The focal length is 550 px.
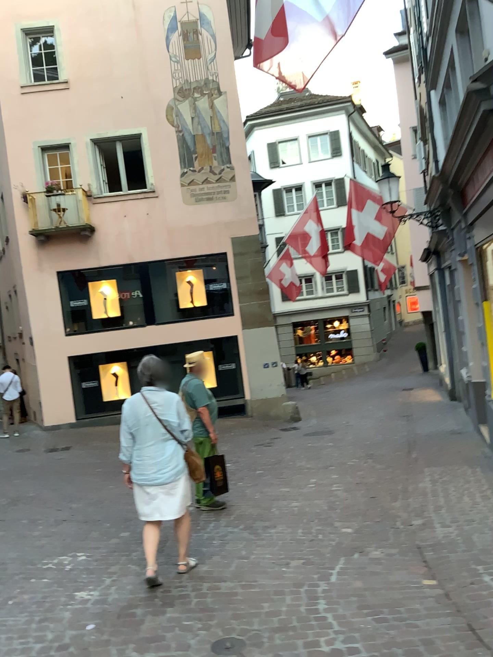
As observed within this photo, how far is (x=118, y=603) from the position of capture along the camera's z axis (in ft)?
11.7

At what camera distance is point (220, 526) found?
4.88 m

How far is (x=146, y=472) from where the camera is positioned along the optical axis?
12.9 feet

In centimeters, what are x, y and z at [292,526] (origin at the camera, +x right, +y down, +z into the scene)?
(42, 181, 484)

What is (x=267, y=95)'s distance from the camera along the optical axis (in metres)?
4.75

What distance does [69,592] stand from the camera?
380cm

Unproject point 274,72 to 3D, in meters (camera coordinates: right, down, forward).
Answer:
(0.24, -2.03, 4.45)

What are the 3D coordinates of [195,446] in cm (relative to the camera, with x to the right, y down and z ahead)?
(-38, 96, 420)

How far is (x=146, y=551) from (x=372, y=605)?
1580 millimetres

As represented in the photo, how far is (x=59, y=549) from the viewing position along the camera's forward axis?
4711 mm

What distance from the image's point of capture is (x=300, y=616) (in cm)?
322

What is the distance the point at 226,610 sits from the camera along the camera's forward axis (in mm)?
3350

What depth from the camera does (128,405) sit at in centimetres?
397

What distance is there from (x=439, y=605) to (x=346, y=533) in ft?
4.69
